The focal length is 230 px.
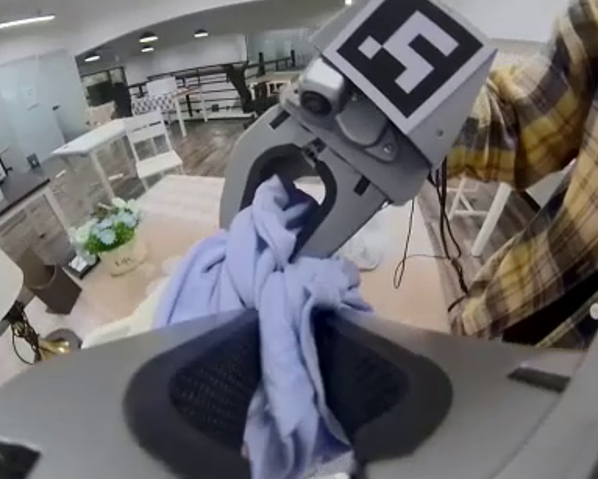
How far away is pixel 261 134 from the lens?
0.13 metres

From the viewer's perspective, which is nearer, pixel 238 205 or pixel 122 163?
pixel 238 205

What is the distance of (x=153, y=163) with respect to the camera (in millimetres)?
1842

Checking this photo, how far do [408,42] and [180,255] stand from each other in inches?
24.65

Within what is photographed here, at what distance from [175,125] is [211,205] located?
4636 mm

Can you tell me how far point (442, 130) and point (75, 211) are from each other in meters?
3.30

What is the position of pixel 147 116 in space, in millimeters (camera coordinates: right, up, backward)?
(-1409, 1092, -1704)

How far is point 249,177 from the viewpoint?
0.466 feet

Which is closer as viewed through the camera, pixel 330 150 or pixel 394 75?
pixel 394 75

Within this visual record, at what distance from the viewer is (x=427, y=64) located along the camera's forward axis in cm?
7.6

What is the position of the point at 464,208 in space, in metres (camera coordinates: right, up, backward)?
(1.484, 0.222, -1.872)

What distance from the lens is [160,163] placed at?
1.84 m

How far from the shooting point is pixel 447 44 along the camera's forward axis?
0.07 meters

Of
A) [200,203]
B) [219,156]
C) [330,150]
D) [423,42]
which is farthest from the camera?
[219,156]

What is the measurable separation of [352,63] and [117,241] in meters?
0.60

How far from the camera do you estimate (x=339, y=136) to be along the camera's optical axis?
0.389 feet

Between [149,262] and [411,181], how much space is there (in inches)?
24.95

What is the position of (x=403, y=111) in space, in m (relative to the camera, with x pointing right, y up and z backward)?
(0.047, 0.054, -0.088)

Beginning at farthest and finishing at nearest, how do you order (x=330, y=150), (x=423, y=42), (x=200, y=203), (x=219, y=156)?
1. (x=219, y=156)
2. (x=200, y=203)
3. (x=330, y=150)
4. (x=423, y=42)

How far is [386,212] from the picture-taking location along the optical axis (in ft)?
2.25

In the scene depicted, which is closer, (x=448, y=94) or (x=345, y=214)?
(x=448, y=94)

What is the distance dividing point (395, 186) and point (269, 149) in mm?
77

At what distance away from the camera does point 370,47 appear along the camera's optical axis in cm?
8.1
